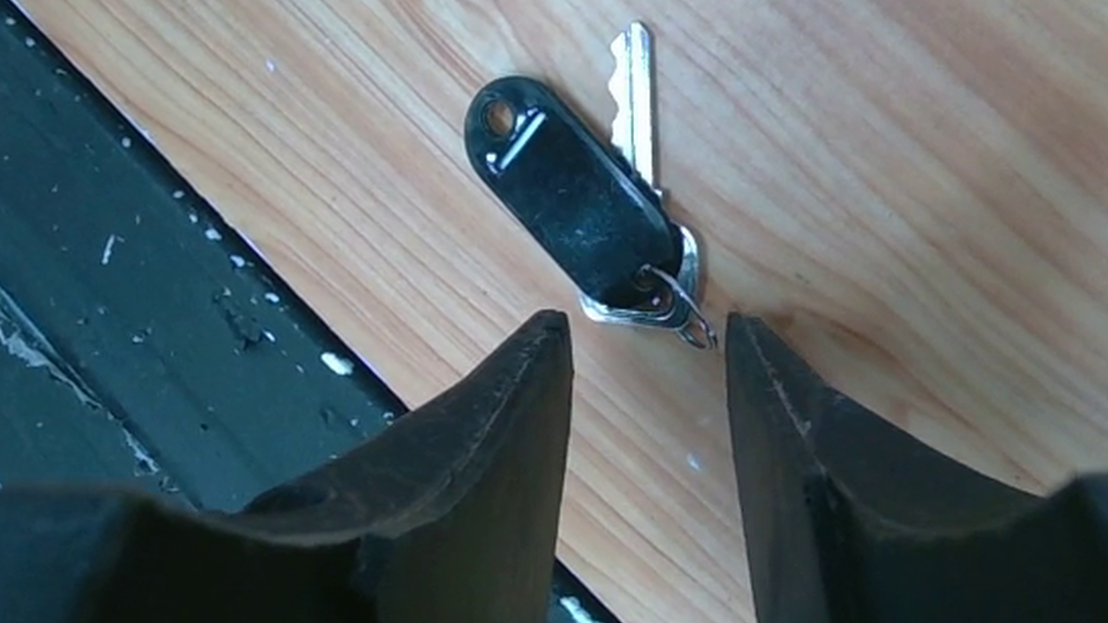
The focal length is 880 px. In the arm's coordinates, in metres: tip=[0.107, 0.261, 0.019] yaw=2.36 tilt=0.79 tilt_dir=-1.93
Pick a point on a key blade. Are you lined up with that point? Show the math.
Key blade: pixel (630, 80)
Spot straight below the gripper: (644, 321)
Gap right in the image ≈ -0.003 m
Gap up in the image ≈ 0.042 m
Image right, in the arm's axes = (cos(yaw), sin(yaw)) = (cos(2.36), sin(2.36)) = (-0.710, 0.704)
Image up, in the arm's axes = (-sin(yaw), cos(yaw)) = (-0.704, -0.710)
Move = gap right · image right + gap up · image up = -0.003 · (-0.710, 0.704) + 0.042 · (-0.704, -0.710) = (-0.027, -0.032) m
Goal = tip + move = (0.107, 0.261) + (-0.027, -0.032) = (0.080, 0.229) m
Distance to move = √((-0.027)² + (-0.032)²) = 0.042 m
Lined up (within 0.02 m)? 0.042 ≥ 0.02, so no
